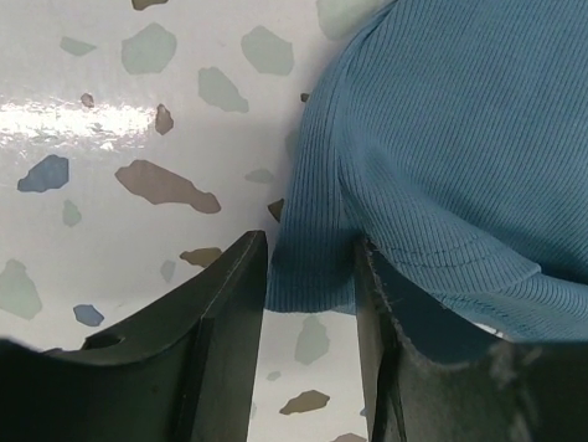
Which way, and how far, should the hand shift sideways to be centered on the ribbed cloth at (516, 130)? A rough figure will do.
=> It's 6 cm to the right.
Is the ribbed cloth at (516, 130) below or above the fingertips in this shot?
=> The ribbed cloth at (516, 130) appears above the fingertips in the shot.
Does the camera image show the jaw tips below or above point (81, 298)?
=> The jaw tips appear above point (81, 298) in the camera image.
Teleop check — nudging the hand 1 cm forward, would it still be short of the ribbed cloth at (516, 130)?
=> Yes
